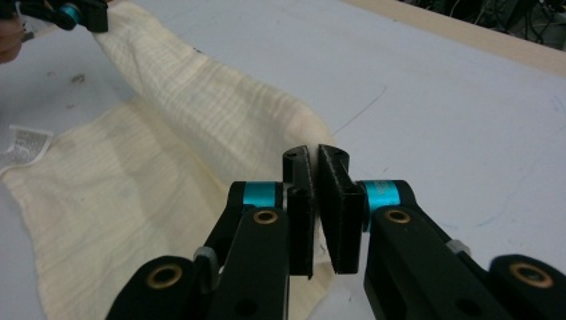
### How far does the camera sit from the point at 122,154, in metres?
0.267 metres

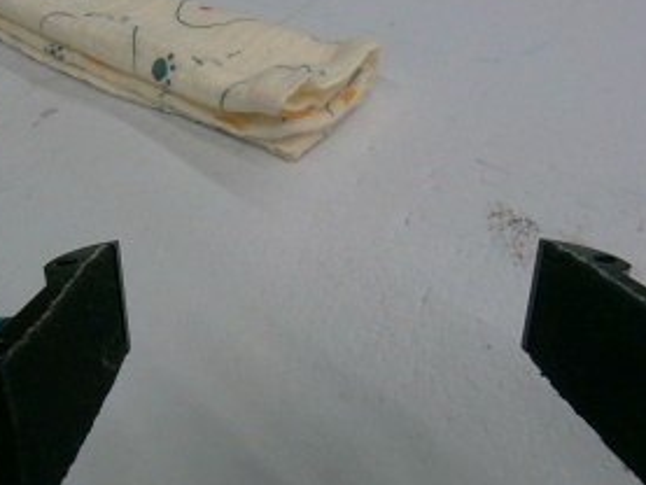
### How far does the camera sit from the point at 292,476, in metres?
0.134 metres

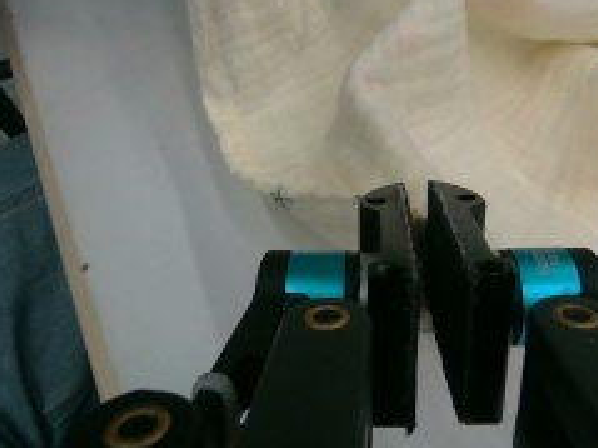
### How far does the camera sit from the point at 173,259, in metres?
0.209 metres

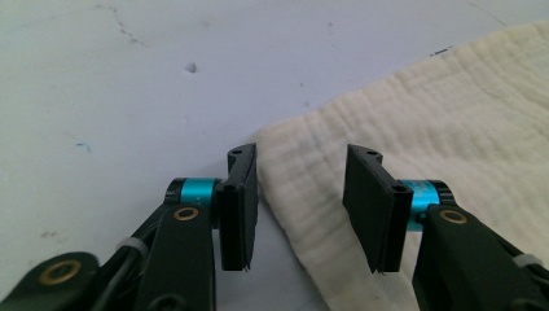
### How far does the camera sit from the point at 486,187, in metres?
0.122 metres

